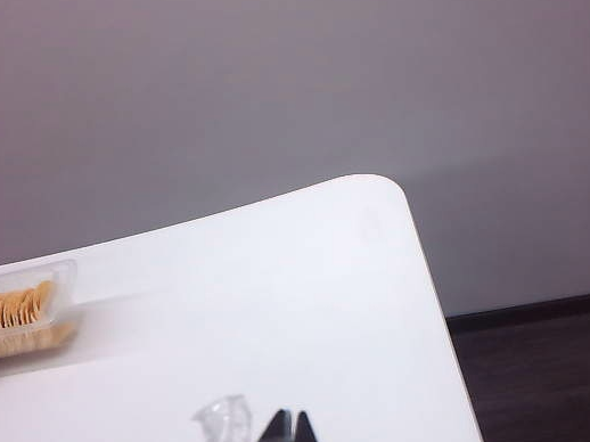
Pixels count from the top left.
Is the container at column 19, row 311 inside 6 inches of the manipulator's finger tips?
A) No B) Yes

A) No

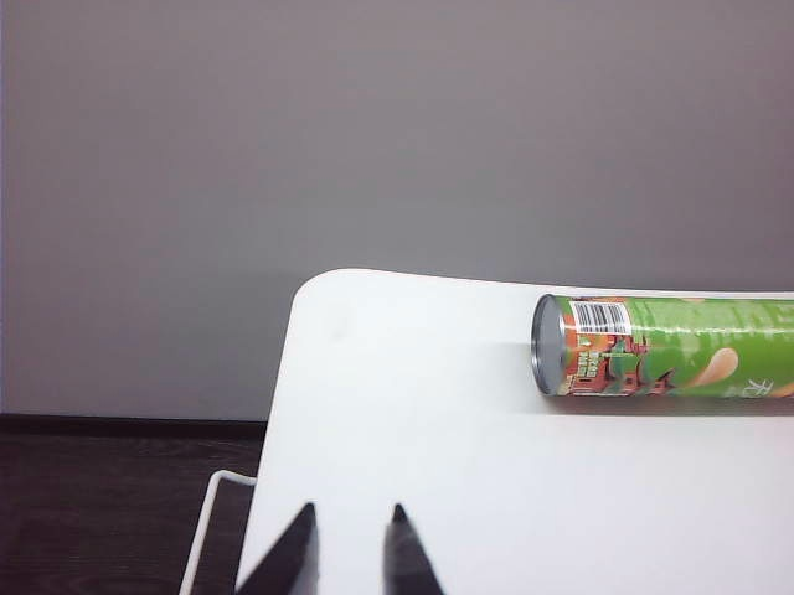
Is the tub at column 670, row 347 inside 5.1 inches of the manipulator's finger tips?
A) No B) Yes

A) No

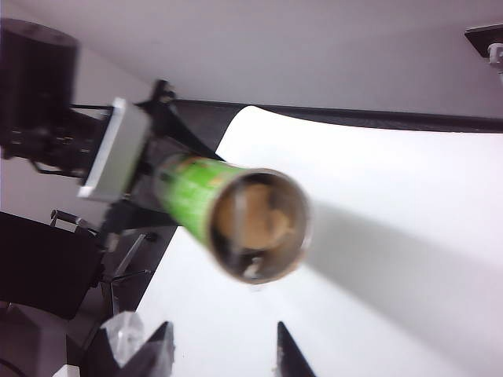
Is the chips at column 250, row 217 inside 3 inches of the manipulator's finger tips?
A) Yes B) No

B) No

